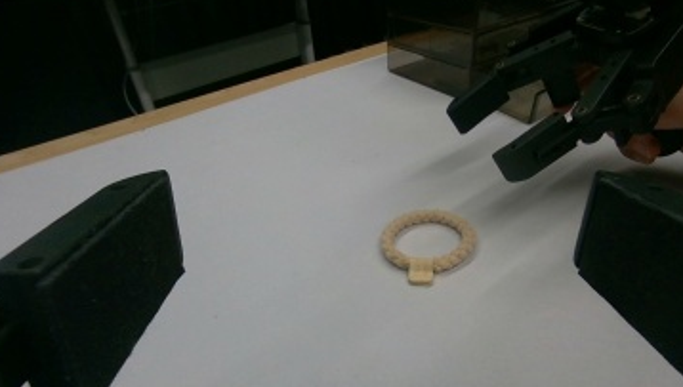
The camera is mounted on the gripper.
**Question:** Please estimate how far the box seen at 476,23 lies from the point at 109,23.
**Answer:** 161.5 centimetres

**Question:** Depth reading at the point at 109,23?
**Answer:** 157.1 centimetres

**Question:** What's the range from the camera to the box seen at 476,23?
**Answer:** 39.2 centimetres

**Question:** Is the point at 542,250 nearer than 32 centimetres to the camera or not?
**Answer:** yep

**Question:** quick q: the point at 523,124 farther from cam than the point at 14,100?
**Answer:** nope

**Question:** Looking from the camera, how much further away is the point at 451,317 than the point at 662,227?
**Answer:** 15.0 centimetres

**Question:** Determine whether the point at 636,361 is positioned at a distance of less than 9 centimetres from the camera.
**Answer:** nope

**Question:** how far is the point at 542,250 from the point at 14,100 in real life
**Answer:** 197.4 centimetres

